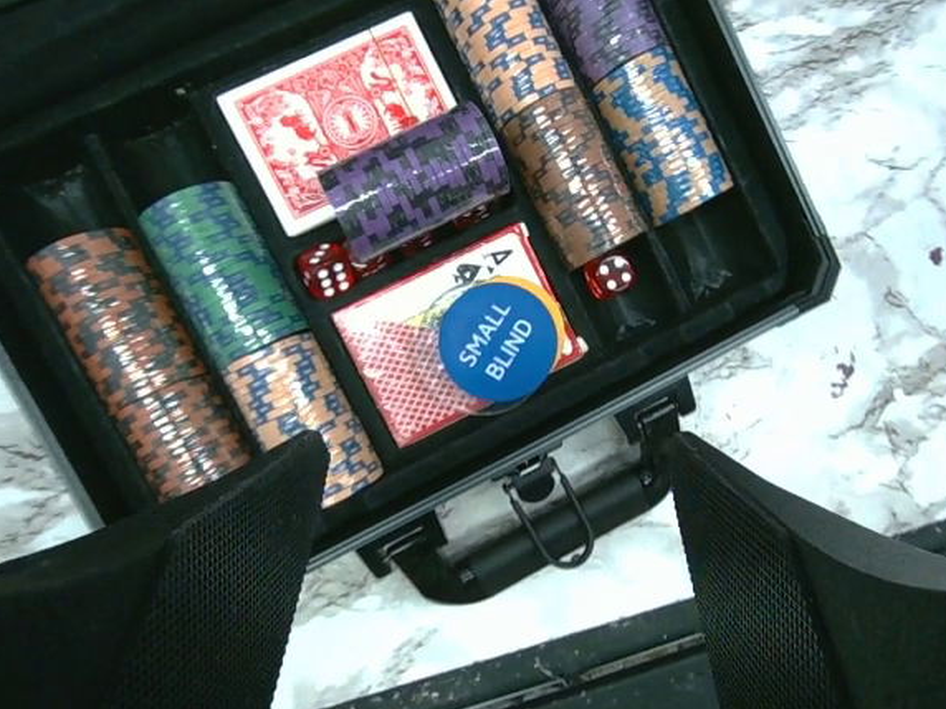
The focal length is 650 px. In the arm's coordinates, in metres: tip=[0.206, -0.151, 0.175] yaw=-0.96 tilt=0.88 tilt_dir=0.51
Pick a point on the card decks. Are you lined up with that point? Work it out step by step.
Card decks: pixel (339, 116)
Spot straight below the gripper: (470, 408)
Gap right in the picture ≈ -0.056 m
Gap up in the picture ≈ 0.124 m
Picture right, in the arm's axes = (cos(yaw), sin(yaw)) = (cos(-0.96), sin(-0.96)) = (0.574, -0.819)
Picture up, in the arm's axes = (-sin(yaw), cos(yaw)) = (0.819, 0.574)
Move = gap right · picture right + gap up · picture up = -0.056 · (0.574, -0.819) + 0.124 · (0.819, 0.574) = (0.069, 0.117) m
Goal = tip + move = (0.206, -0.151) + (0.069, 0.117) = (0.275, -0.034) m
Distance to move = √(0.069² + 0.117²) = 0.136 m
Lined up (within 0.02 m)? 0.136 ≥ 0.02, so no
